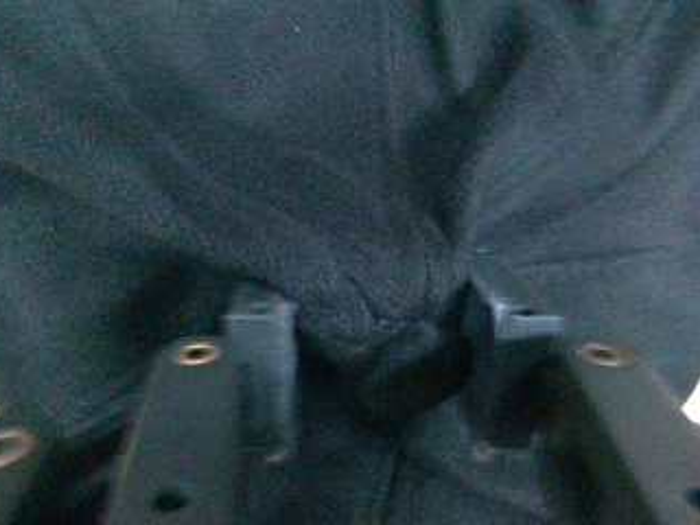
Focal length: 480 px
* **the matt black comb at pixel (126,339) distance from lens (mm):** Not found
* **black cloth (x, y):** (379,318)
